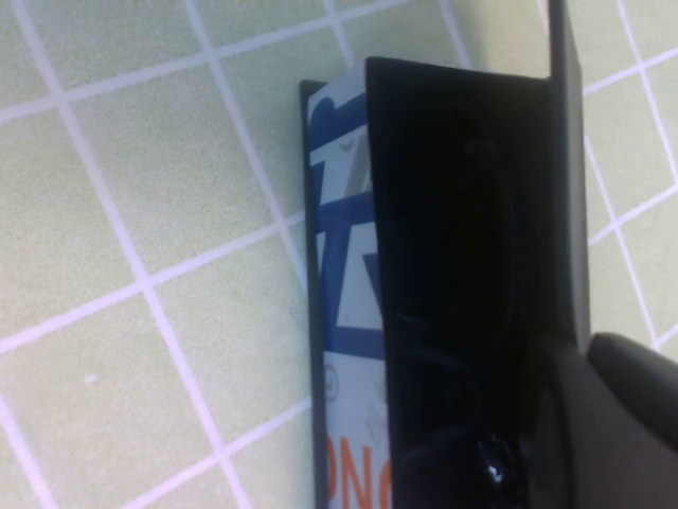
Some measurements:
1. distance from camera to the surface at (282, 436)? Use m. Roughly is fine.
0.17 meters.
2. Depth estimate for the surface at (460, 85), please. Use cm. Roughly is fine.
16 centimeters.
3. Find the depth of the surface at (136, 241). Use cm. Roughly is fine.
16 centimeters.
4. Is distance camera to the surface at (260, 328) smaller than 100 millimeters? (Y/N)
N.
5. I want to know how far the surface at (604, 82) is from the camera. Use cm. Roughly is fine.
23 centimeters.
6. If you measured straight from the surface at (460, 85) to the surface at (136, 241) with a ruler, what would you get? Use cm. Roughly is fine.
9 centimeters.
